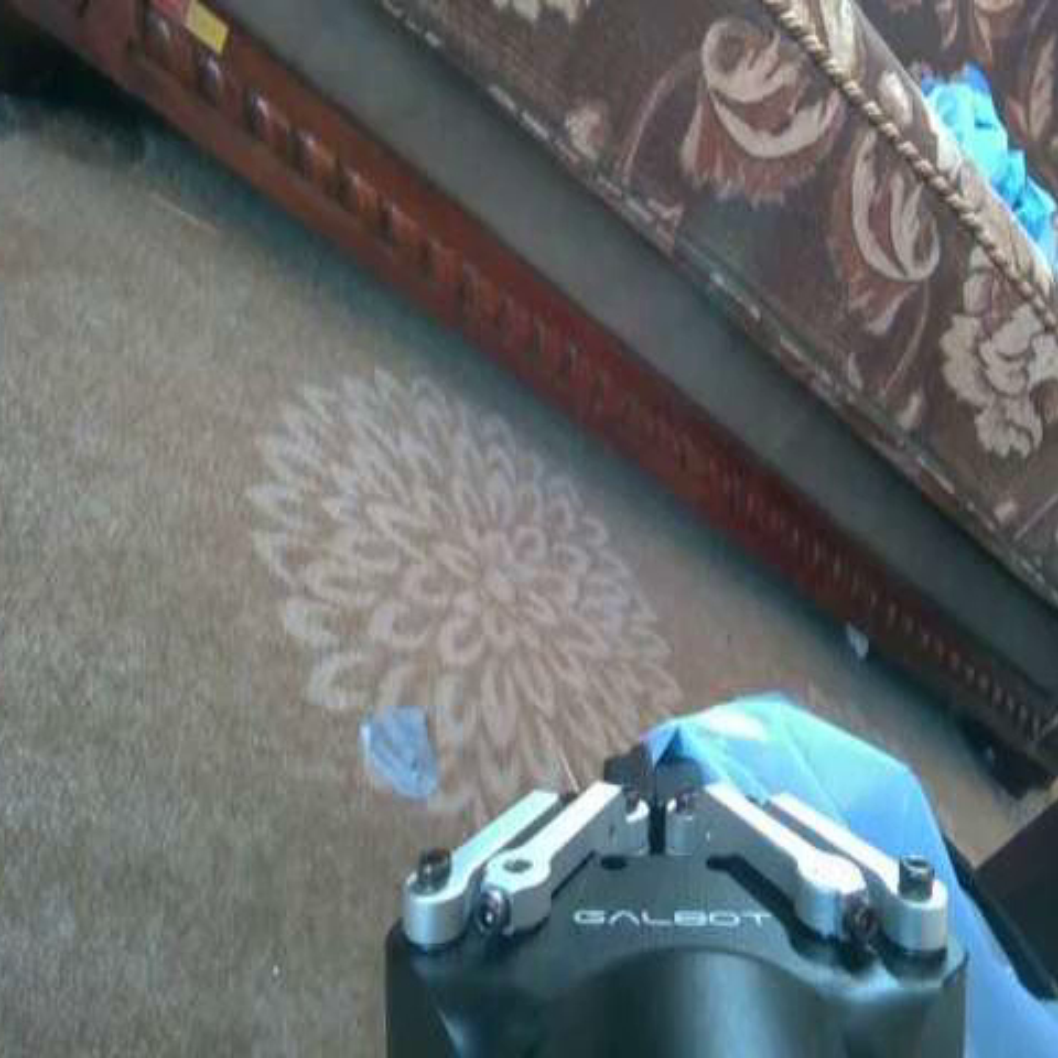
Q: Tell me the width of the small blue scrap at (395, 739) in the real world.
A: 0.05m
